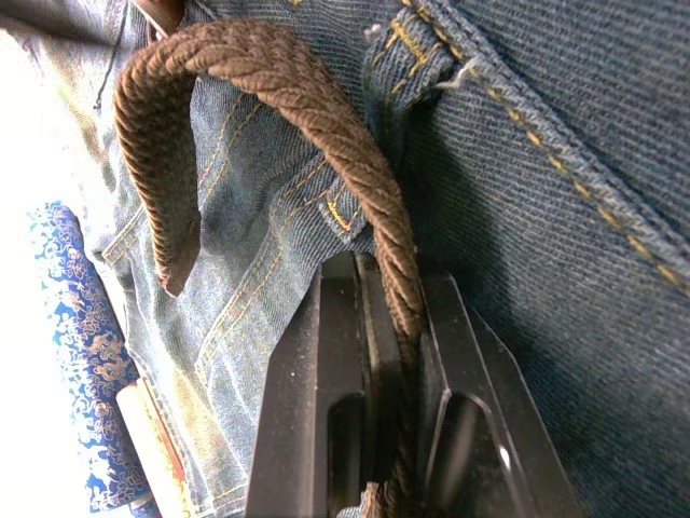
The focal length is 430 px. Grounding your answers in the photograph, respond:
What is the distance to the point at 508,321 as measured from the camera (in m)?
0.08

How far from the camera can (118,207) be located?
0.954 ft

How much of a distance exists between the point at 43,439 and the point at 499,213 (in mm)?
625

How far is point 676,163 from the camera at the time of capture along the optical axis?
2.19 inches

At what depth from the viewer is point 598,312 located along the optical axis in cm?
6.8

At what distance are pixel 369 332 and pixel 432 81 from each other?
4.5 centimetres

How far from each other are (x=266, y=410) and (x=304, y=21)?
0.08 m

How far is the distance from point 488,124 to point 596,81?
0.02 metres

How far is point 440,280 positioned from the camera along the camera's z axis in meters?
0.07

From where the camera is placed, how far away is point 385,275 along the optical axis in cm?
6.7

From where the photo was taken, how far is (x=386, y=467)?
0.216 feet

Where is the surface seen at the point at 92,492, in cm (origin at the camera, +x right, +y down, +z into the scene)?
(-28.7, 27.1, 47.4)

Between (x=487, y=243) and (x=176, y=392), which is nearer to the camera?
(x=487, y=243)

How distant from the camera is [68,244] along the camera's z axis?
0.59 meters

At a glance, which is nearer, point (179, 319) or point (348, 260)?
point (348, 260)

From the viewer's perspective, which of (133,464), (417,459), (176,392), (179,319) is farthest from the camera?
(133,464)

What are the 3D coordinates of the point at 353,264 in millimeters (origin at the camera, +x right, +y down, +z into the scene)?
(2, 2, 74)
